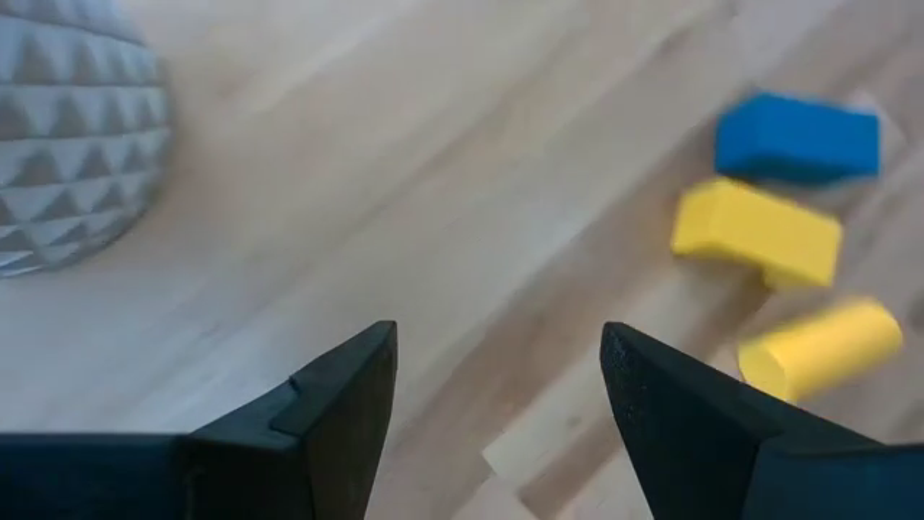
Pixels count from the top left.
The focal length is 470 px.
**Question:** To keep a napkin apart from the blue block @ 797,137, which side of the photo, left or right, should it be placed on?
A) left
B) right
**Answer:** A) left

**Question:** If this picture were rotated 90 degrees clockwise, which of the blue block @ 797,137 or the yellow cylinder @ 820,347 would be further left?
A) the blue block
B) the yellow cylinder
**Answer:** B) the yellow cylinder

